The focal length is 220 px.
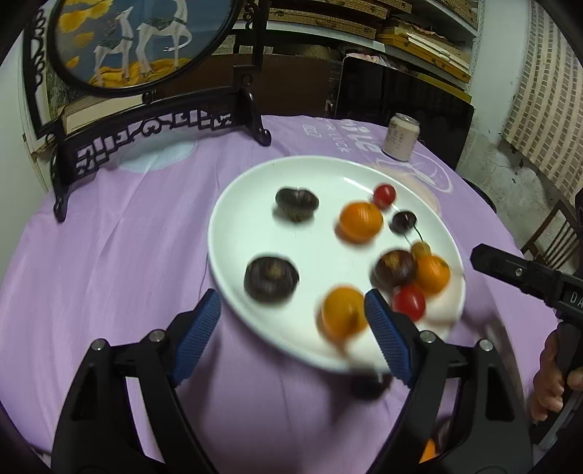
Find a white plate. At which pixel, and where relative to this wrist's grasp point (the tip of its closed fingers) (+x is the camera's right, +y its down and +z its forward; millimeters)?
[255, 204], offset (-37, -63, 99)

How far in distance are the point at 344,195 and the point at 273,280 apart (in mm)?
164

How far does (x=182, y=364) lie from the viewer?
0.066 meters

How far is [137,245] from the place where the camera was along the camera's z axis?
19.1 centimetres

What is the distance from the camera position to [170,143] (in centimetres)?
35.3

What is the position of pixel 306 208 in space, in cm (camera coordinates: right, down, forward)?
(1.5, -2.2, 21.6)

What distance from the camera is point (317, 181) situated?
277mm

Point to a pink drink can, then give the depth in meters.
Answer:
[401,137], 0.373 meters

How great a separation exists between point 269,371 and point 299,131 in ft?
1.399

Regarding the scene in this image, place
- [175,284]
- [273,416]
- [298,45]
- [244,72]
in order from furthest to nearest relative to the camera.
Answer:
[298,45]
[244,72]
[175,284]
[273,416]

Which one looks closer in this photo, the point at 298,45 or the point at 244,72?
the point at 244,72

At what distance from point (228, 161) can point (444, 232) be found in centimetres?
31.3

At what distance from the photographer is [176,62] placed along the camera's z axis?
0.763 feet

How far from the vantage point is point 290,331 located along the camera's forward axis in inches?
5.72

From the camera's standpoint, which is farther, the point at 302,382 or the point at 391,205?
the point at 391,205

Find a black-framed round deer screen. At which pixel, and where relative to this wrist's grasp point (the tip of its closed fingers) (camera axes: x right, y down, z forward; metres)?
(145, 65), offset (-0.211, -0.275, 0.073)

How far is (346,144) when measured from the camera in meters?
0.417

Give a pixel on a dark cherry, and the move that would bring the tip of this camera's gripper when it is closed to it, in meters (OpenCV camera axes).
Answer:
(403, 222), offset (0.126, -0.045, 0.099)

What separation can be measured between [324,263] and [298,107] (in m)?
0.972

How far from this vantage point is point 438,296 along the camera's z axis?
0.176 meters

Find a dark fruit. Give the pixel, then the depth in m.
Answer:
[367,387], 0.131 m

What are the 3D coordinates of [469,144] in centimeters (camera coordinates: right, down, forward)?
(125.1, -60.9, 111.1)
